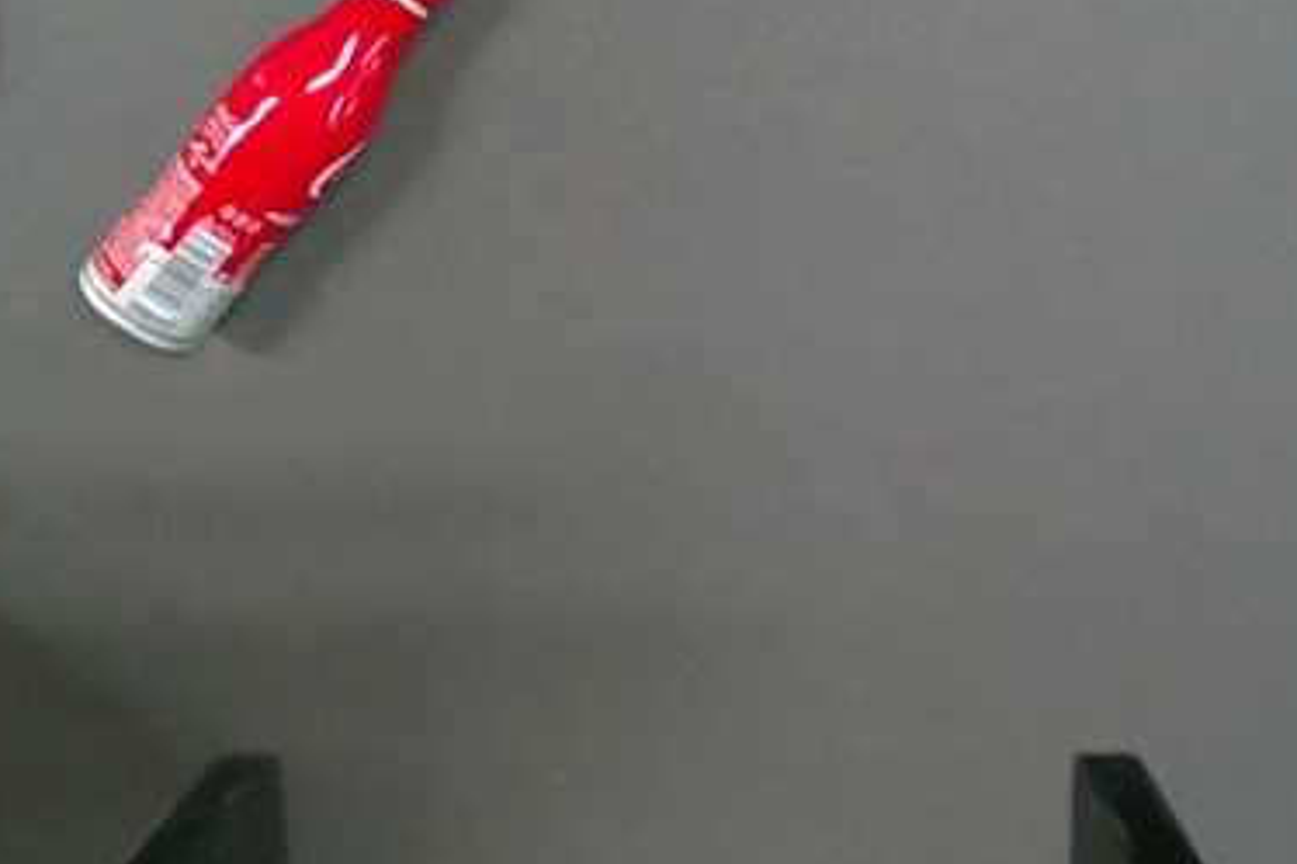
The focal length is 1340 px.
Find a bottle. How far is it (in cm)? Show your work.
Location: (289, 126)
Opposite edges: (222, 93), (331, 185)
Span in pixels = √((331 - 222)² + (185 - 93)²) = 143 px
Real span ≈ 5.2 cm
Distance = focal length × real span / span in pixels = 1340 × 5.2 / 143 = 48.7 cm
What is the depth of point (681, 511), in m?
0.576
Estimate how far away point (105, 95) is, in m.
0.544
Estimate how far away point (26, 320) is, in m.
0.559
